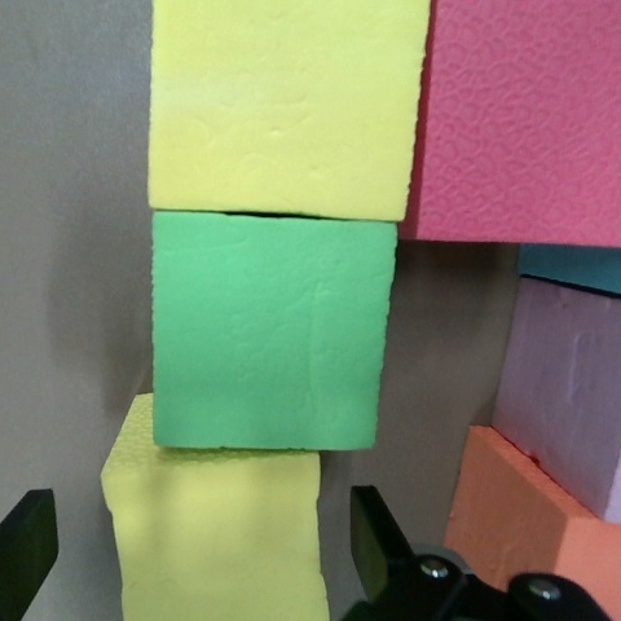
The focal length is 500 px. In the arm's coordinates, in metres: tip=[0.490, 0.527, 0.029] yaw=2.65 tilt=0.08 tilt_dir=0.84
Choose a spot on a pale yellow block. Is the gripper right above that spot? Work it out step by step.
Pale yellow block: pixel (215, 527)
Spot straight below the gripper: (204, 494)
Gap right in the picture ≈ 0.006 m
Gap up in the picture ≈ 0.009 m, ignoring height (the point only appears below the landing spot because of the viewpoint)
Picture right, in the arm's axes = (cos(yaw), sin(yaw)) = (cos(2.65), sin(2.65)) = (-0.882, 0.472)
Picture up, in the arm's axes = (-sin(yaw), cos(yaw)) = (-0.472, -0.882)
Move = gap right × picture right + gap up × picture up = 0.006 × (-0.882, 0.472) + 0.009 × (-0.472, -0.882) = (-0.010, -0.005) m
New position = tip + move = (0.490, 0.527) + (-0.010, -0.005) = (0.480, 0.522) m
Distance to move = √((-0.010)² + (-0.005)²) = 0.011 m
Lined up (within 0.02 m)? 0.011 < 0.02, so yes
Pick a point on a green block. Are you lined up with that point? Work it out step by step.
Green block: pixel (273, 304)
Spot straight below the gripper: (204, 494)
Gap right in the picture ≈ 0.021 m
Gap up in the picture ≈ 0.068 m
Picture right, in the arm's axes = (cos(yaw), sin(yaw)) = (cos(2.65), sin(2.65)) = (-0.882, 0.472)
Picture up, in the arm's axes = (-sin(yaw), cos(yaw)) = (-0.472, -0.882)
Move = gap right × picture right + gap up × picture up = 0.021 × (-0.882, 0.472) + 0.068 × (-0.472, -0.882) = (-0.051, -0.050) m
New position = tip + move = (0.490, 0.527) + (-0.051, -0.050) = (0.439, 0.477) m
Distance to move = √((-0.051)² + (-0.050)²) = 0.071 m
Lined up (within 0.02 m)? 0.071 ≥ 0.02, so no
